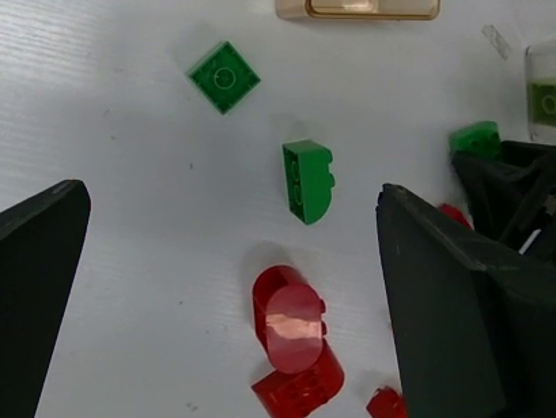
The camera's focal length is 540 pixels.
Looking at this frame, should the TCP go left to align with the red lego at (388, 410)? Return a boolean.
False
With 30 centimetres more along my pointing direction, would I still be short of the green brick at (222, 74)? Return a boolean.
False
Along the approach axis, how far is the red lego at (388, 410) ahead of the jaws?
Approx. 11 millimetres.
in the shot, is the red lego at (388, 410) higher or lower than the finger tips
Lower.
